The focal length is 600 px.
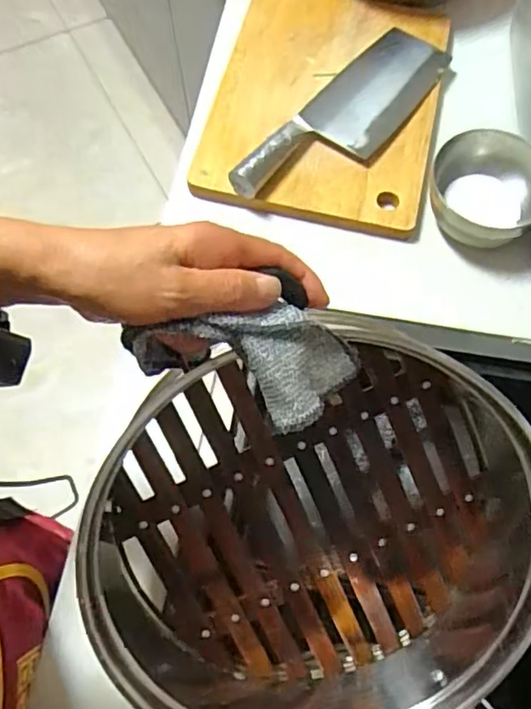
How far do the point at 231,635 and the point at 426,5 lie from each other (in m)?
0.761

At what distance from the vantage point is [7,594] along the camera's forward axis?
0.453 metres

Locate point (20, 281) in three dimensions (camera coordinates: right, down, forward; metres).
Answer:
(-0.126, -0.037, 0.322)

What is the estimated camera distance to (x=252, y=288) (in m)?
0.332

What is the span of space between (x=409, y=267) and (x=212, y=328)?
484mm

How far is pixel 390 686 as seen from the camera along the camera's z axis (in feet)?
1.545

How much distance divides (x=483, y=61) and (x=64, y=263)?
26.36 inches

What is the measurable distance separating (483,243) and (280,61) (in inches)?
12.67

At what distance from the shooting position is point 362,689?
478mm

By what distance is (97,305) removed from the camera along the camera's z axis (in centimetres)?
32.4

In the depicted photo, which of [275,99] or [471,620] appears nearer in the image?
[471,620]

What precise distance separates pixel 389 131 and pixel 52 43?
156.4 cm

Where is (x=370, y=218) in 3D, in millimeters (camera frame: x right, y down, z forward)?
(116, -147, 649)

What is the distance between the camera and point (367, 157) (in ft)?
2.191

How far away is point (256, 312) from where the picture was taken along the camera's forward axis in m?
0.339

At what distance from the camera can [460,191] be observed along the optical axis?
649mm

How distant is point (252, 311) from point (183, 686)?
33.3 cm

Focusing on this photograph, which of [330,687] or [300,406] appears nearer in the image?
[300,406]

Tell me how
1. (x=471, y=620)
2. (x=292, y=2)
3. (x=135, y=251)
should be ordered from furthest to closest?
(x=292, y=2), (x=471, y=620), (x=135, y=251)

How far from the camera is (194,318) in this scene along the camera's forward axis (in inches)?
12.78

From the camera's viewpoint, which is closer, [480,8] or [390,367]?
[390,367]

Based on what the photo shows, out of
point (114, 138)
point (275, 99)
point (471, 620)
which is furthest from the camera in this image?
point (114, 138)

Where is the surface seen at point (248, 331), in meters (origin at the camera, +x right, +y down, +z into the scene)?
(-0.008, -0.012, 0.334)
